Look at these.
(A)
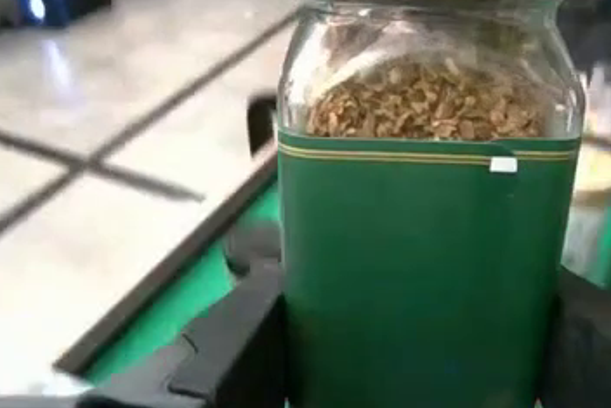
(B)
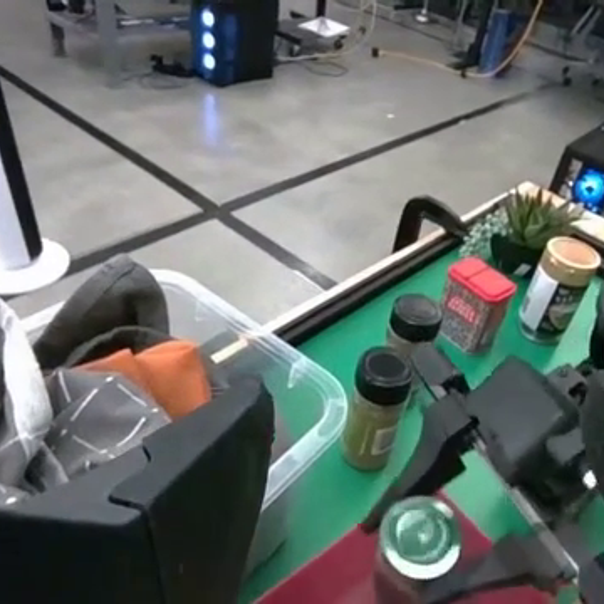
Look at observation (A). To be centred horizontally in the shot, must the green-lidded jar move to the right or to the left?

left

